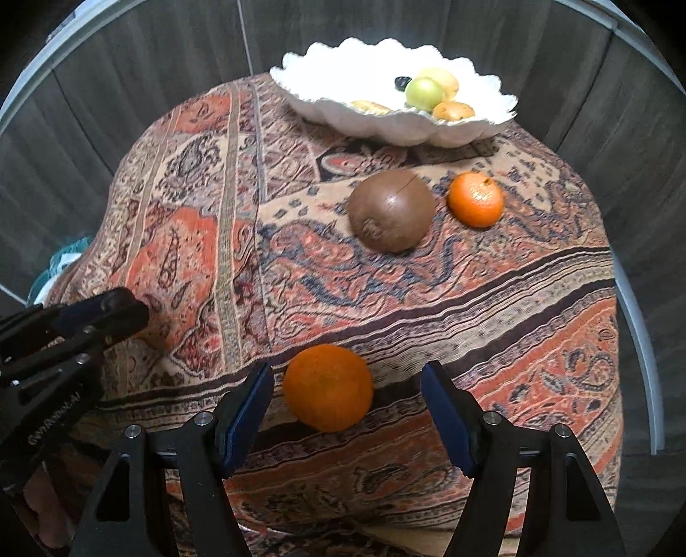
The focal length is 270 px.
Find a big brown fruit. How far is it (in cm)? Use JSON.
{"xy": [390, 210], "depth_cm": 15.0}
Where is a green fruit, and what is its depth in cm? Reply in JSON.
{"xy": [425, 93], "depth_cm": 23.2}
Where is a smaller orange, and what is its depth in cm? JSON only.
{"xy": [476, 199], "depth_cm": 17.3}
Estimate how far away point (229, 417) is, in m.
0.08
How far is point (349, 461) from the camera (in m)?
0.13
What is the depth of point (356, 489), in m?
0.12
